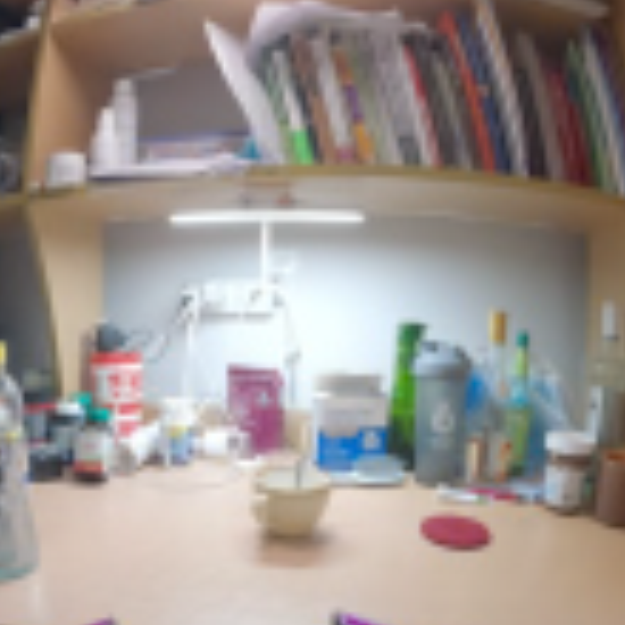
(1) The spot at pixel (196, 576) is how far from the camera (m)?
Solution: 0.420 meters.
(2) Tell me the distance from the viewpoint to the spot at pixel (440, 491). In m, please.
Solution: Around 0.720 meters.
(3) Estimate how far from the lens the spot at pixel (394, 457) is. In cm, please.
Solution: I'd estimate 80.8 centimeters.
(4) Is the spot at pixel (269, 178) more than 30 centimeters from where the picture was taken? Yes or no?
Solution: yes
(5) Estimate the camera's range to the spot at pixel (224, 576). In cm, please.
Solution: It's 42.9 centimeters away.
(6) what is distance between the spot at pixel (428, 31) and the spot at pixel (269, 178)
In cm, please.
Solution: Close to 39.0 centimeters.
